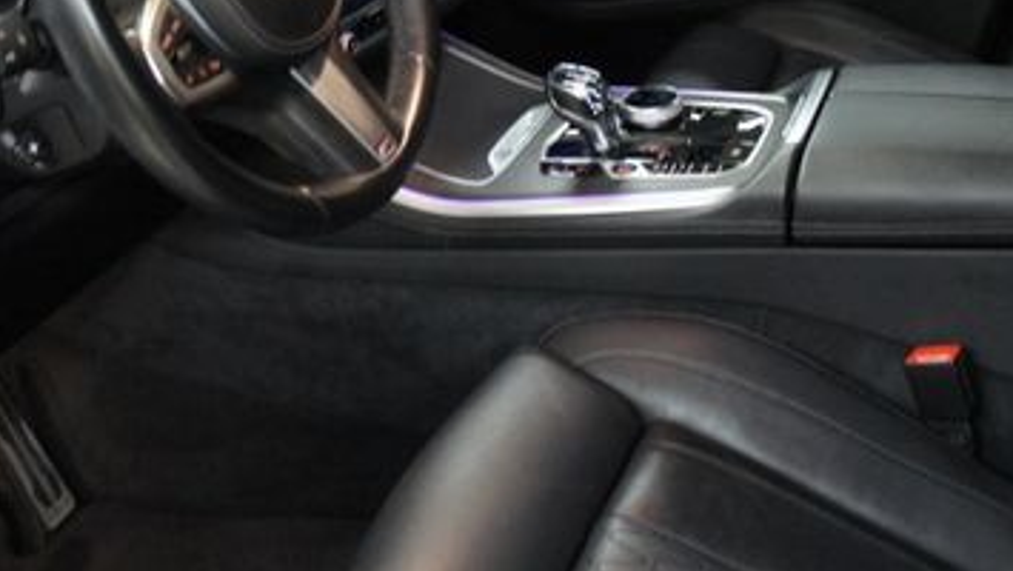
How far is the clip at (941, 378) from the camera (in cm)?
107.3
